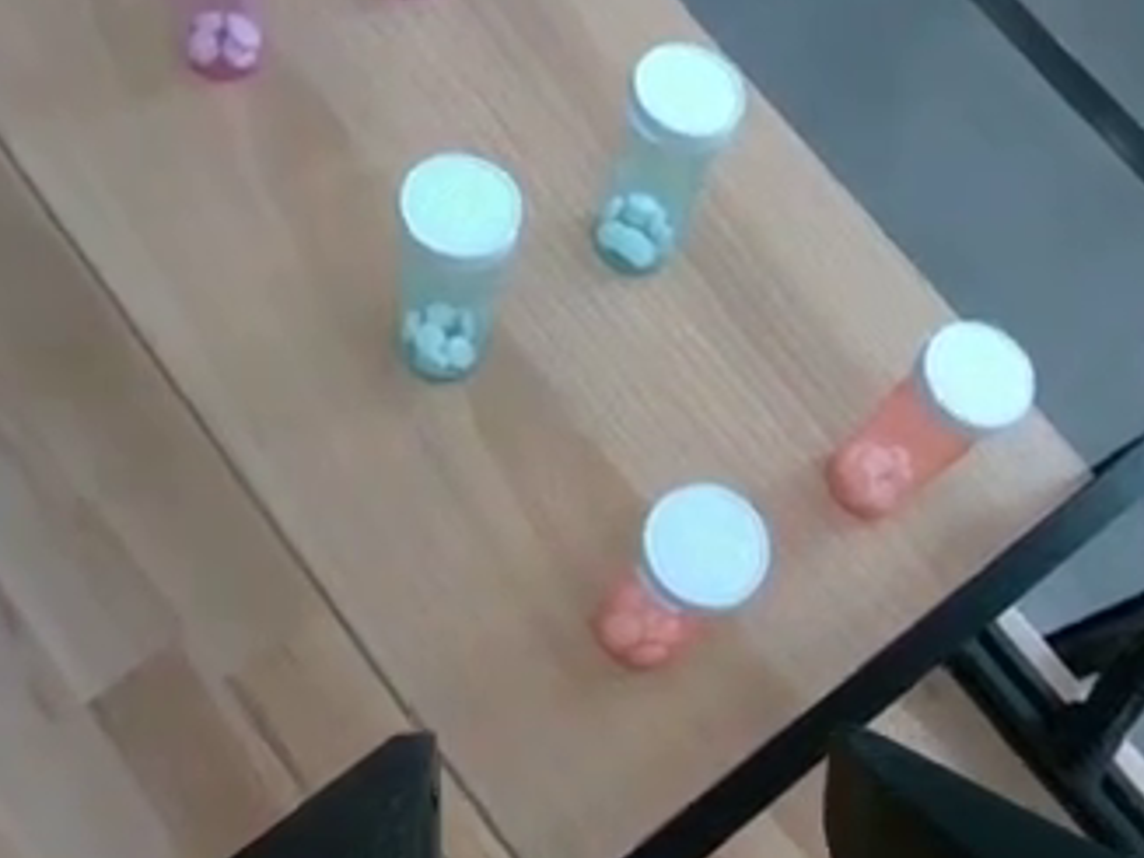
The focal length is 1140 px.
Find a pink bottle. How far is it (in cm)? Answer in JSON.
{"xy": [960, 400], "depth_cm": 25.1}
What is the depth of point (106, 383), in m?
0.44
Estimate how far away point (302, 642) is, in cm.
42.5
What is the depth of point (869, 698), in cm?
25.9
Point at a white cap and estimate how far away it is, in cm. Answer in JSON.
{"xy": [704, 523], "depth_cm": 23.2}
